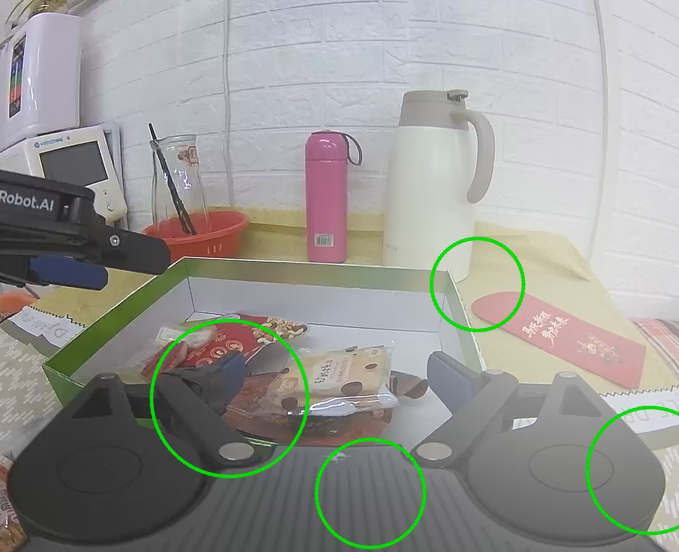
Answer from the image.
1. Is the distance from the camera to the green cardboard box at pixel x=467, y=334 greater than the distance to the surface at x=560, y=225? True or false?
False.
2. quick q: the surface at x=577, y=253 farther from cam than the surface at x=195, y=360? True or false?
True.
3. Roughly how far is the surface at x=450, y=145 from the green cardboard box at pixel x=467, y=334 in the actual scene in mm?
Straight line: 271 mm.
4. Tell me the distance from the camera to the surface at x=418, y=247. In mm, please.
The surface at x=418, y=247 sits about 441 mm away.
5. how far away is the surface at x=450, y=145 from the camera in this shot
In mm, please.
Its depth is about 386 mm.
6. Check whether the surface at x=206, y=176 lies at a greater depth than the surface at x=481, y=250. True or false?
True.
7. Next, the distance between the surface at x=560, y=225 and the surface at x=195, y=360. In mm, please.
Somewhere around 578 mm.
